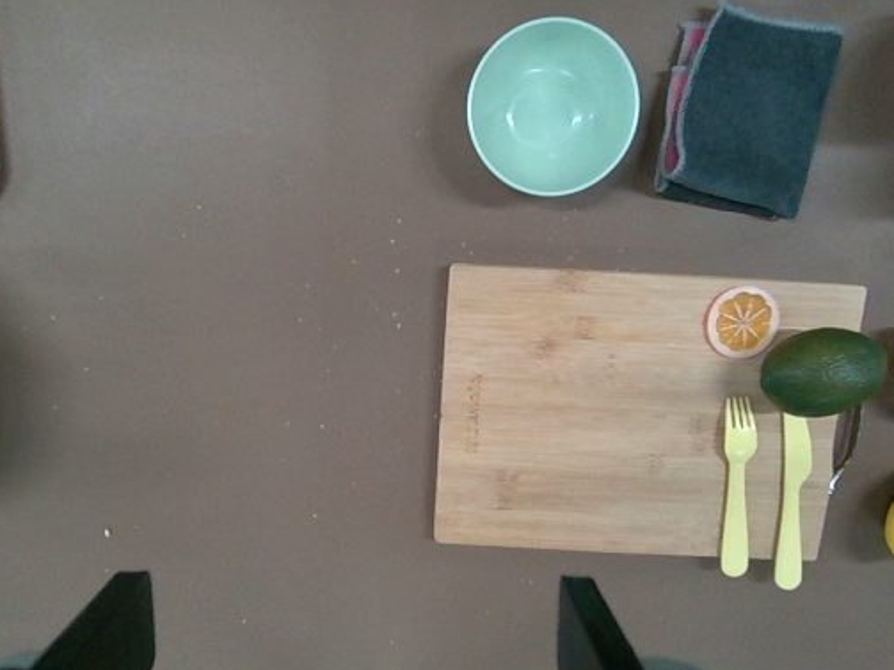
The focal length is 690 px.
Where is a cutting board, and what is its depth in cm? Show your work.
Pixel: (617, 402)
Endpoints: (640, 553), (656, 274)
Span in pixels = √((656 - 640)² + (553 - 274)²) = 279 px
Physical span ≈ 23.7 cm
Distance from the camera = focal length · physical span / span in pixels = 690 · 23.7 / 279 = 58.6 cm
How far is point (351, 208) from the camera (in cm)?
54.8
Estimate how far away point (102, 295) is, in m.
0.57
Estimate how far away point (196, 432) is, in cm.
58.9
